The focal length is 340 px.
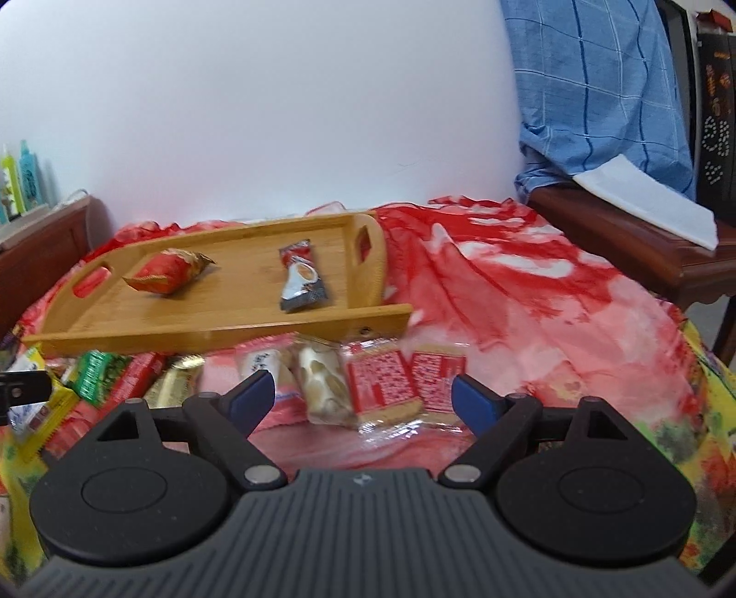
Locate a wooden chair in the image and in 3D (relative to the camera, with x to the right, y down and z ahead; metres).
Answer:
[644,249], at (0.353, -0.056, 0.324)

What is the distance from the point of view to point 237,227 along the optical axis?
0.442 meters

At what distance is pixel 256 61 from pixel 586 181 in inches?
25.05

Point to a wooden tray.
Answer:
(220,312)

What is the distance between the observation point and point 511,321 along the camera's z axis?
0.803 feet

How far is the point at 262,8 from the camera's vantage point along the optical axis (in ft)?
1.540

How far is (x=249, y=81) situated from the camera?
544 mm

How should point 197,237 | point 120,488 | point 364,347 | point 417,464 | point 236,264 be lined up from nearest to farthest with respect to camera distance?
point 120,488, point 417,464, point 364,347, point 236,264, point 197,237

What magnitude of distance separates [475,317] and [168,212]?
0.682 meters

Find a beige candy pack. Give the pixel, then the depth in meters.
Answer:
[321,381], 0.187 meters

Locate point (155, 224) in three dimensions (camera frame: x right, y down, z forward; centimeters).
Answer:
(-46.6, -15.5, 65.5)

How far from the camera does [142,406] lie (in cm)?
7.7

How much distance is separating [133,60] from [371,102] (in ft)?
1.756

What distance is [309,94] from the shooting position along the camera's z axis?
22.39 inches

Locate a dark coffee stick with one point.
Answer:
(301, 283)

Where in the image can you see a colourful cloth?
(528, 294)

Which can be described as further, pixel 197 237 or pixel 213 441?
pixel 197 237

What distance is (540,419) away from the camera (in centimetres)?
8.2

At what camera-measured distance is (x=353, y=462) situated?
15.7 cm

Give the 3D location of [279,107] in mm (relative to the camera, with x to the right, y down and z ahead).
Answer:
(-163, -358, 577)

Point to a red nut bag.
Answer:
(167, 274)

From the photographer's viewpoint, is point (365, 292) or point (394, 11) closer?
point (365, 292)

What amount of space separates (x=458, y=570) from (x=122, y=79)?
866mm
